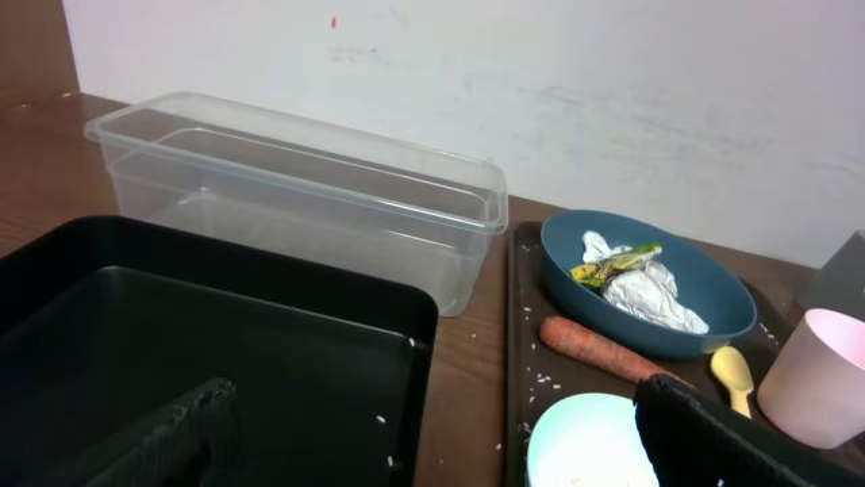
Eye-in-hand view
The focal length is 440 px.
The bowl located at (712, 292) lies to the gripper's right.
To be level with the carrot, the gripper must still advance 21cm.
Only counting the approach direction, the bowl located at (712, 292) is forward of the fingertip plane by 30cm.
In the gripper's forward direction, the gap from the tips to the brown tray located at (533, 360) measures 20cm.
Horizontally, the carrot is offset from the gripper to the right.
